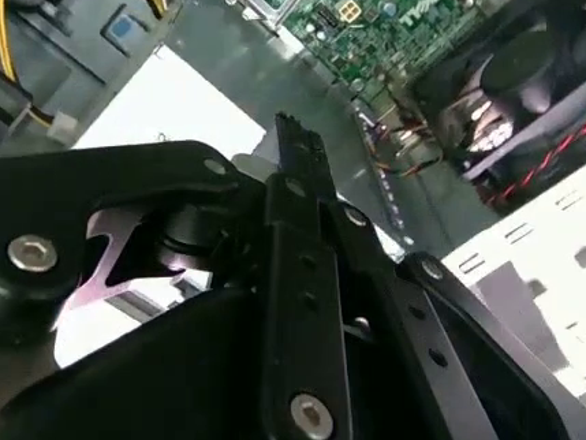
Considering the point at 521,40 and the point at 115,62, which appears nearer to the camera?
the point at 521,40

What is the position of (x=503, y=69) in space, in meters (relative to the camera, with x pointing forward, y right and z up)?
(0.242, 0.093, 0.067)

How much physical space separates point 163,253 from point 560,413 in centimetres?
7.8

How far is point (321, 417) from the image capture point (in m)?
0.07

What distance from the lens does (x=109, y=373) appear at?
0.216 ft

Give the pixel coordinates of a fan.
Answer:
[552, 67]

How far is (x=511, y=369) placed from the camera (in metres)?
0.10

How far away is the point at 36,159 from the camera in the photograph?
89mm

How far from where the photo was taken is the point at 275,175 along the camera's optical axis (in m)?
0.12

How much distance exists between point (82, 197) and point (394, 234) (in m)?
0.18

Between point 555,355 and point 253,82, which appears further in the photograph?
point 555,355

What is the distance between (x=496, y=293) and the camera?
0.38 meters

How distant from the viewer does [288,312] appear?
0.08m

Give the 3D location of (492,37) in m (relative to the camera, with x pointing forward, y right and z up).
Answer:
(0.275, 0.100, 0.092)

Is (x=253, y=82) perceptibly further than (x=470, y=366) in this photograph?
Yes

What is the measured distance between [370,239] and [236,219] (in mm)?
31

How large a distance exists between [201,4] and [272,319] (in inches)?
8.27

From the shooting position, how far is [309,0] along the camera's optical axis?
310 millimetres
